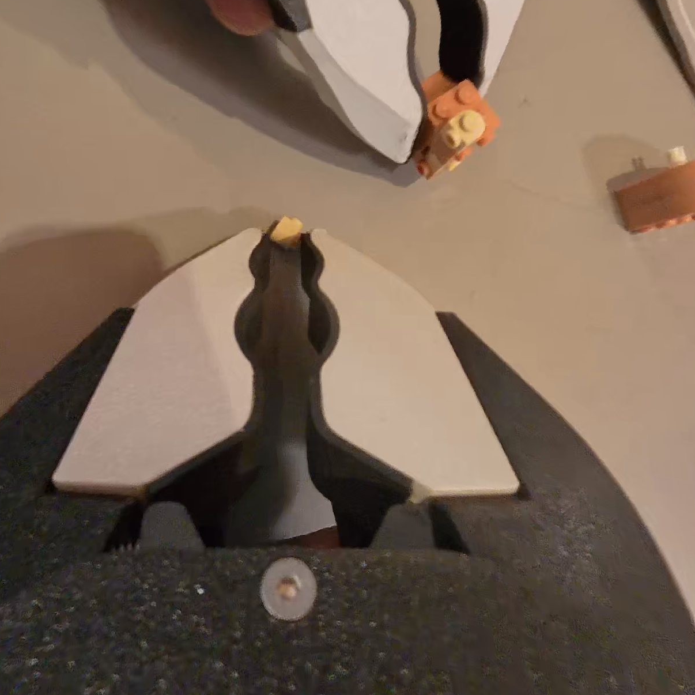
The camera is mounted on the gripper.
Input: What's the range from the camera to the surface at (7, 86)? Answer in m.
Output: Its depth is about 0.119 m.
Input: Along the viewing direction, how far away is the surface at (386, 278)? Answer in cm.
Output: The surface at (386, 278) sits about 10.6 cm away.
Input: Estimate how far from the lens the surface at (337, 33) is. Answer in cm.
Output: Estimated at 9.2 cm.
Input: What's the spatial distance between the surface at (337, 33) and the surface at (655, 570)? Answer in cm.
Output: approx 10.5 cm
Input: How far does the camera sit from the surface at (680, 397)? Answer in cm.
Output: About 18.5 cm from the camera.
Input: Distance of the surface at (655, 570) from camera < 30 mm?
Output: no
